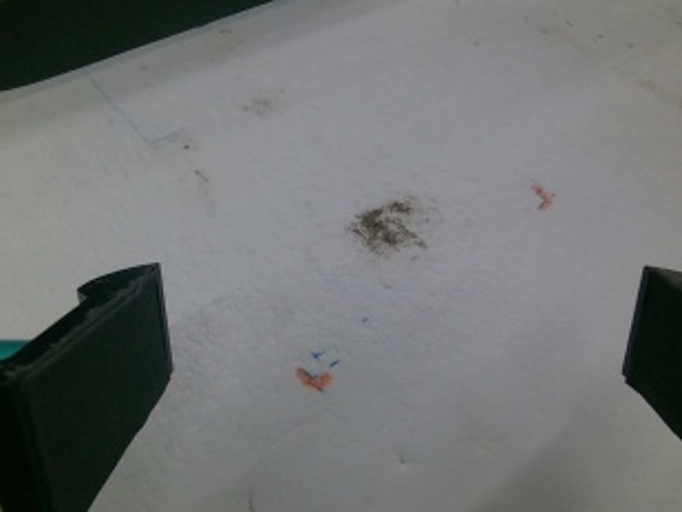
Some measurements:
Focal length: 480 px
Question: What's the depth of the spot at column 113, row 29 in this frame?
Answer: 19.2 centimeters

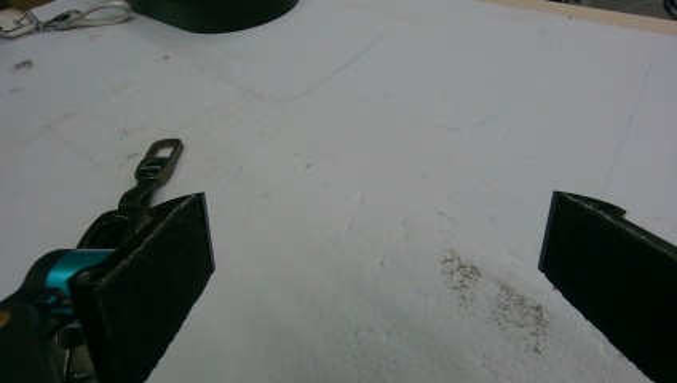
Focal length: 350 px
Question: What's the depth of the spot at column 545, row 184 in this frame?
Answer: 19.0 centimeters

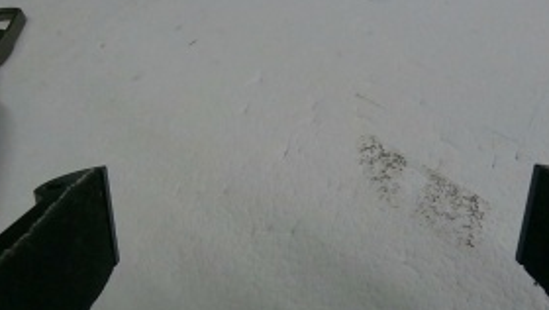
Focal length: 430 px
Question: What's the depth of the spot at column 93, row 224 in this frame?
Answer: 8.6 centimeters

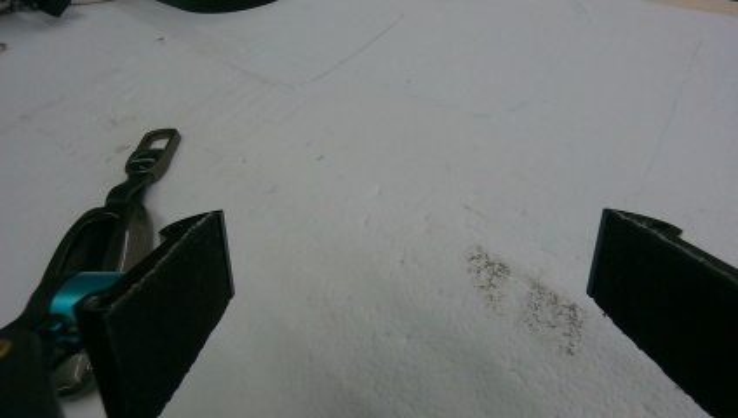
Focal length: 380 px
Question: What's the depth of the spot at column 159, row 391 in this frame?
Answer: 6.6 centimeters

